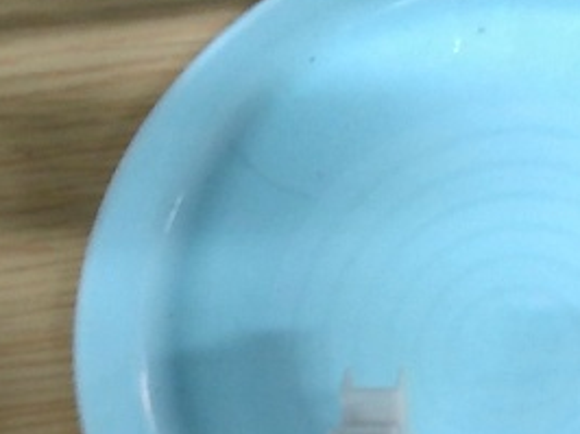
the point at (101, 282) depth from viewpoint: 6.8 in.
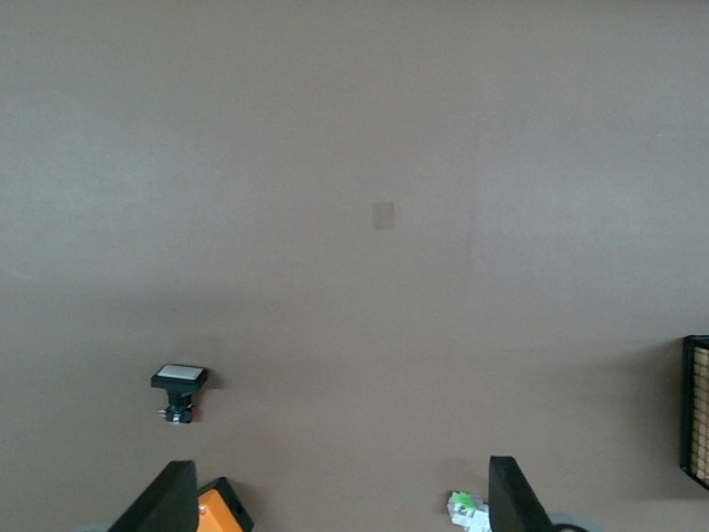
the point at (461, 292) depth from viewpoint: 21.2 in.
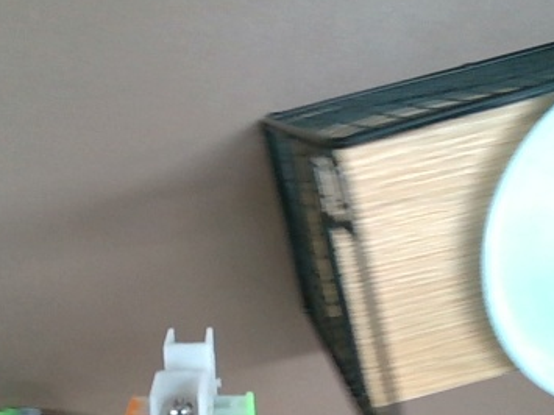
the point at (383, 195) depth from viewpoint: 11.9 in.
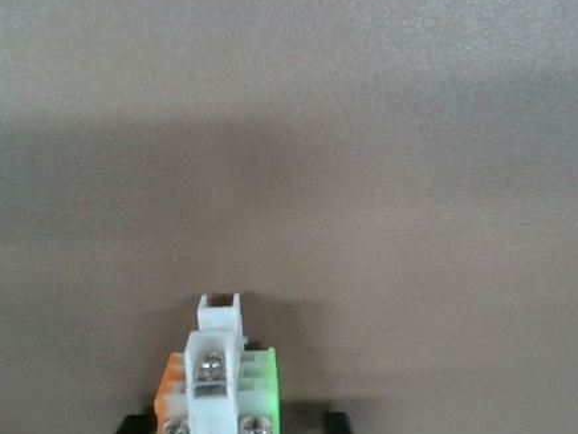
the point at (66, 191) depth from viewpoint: 5.2 in.
